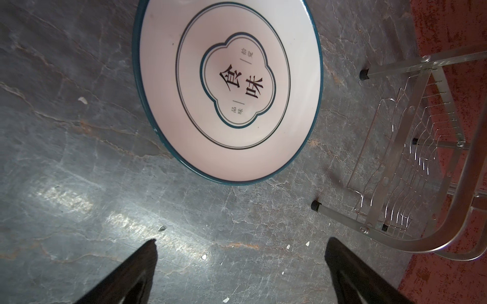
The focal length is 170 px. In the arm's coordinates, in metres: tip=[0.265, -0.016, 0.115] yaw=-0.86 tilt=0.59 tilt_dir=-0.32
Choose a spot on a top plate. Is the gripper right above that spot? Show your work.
Top plate: at (227, 60)
Where the gripper would land: (194, 184)
Error right in the picture ~ 0.034 m
Error up in the picture ~ 0.118 m
Picture right, in the arm's axes = (cos(yaw), sin(yaw)) = (cos(-0.86), sin(-0.86)) = (0.652, -0.758)
Picture up, in the arm's axes = (-sin(yaw), cos(yaw)) = (0.758, 0.652)
Move = error right * picture right + error up * picture up = 0.034 * (0.652, -0.758) + 0.118 * (0.758, 0.652) = (0.112, 0.051) m
New position = tip + move = (0.265, -0.016) + (0.112, 0.051) = (0.377, 0.035) m
Distance to move = sqrt(0.112**2 + 0.051**2) = 0.123 m
Lined up (within 0.02 m)? 0.123 >= 0.02, so no
